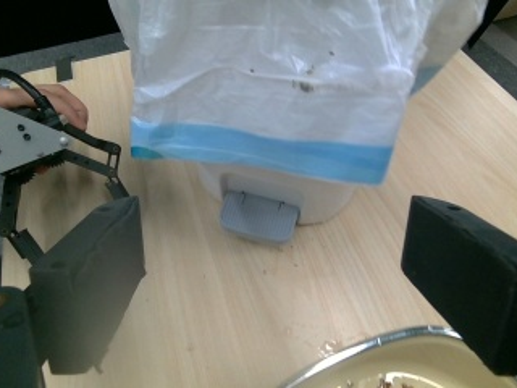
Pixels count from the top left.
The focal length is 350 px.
Input: Measure longest side of the grey push button at (257, 217). Answer in mm.
Output: 67
Input: How wide does the grey push button at (257, 217) measure? Answer in mm.
Output: 41
